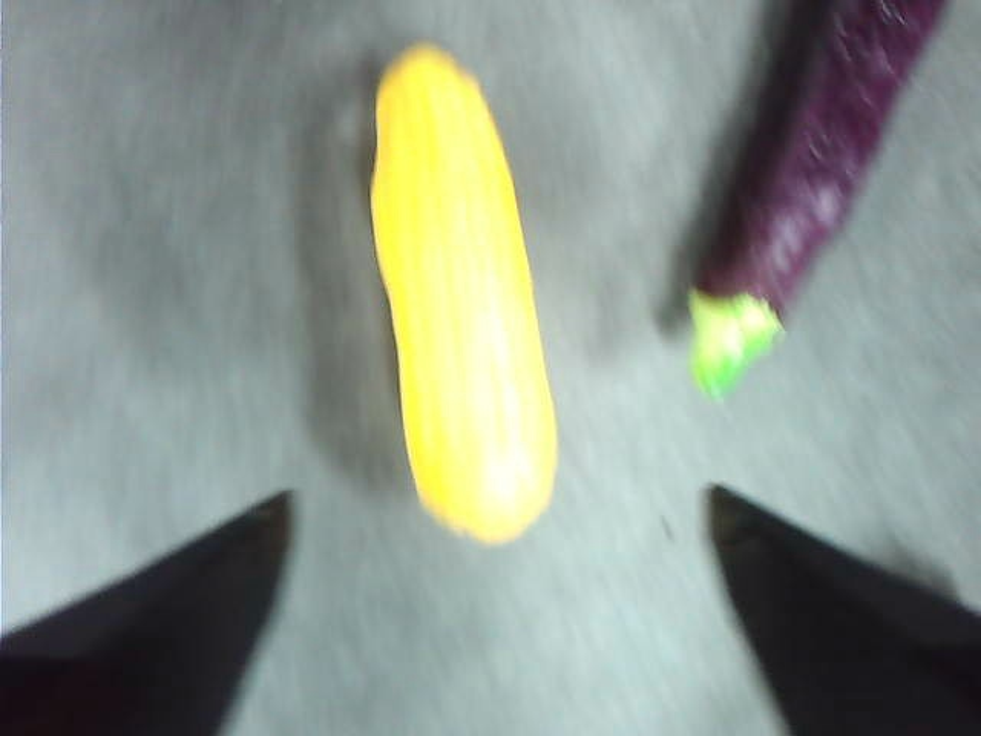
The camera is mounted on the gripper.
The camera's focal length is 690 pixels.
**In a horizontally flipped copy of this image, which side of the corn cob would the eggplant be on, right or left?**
Left

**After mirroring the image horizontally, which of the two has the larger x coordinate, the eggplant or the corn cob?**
The corn cob

